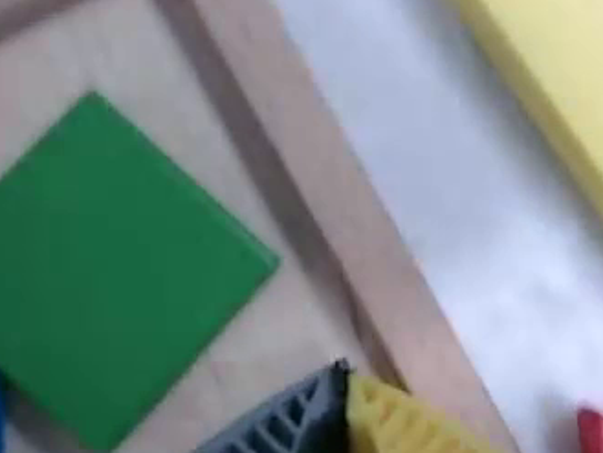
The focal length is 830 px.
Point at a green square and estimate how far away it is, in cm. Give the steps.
Location: (94, 270)
Opposite edges: (2, 370), (182, 172)
Apparent size = sqrt((182 - 2)^2 + (370 - 172)^2) = 268 px
True size ≈ 3.6 cm
Depth = focal length * true size / apparent size = 830 * 3.6 / 268 = 11.1 cm
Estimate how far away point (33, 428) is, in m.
0.12
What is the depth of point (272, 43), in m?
0.12
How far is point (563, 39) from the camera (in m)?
0.13
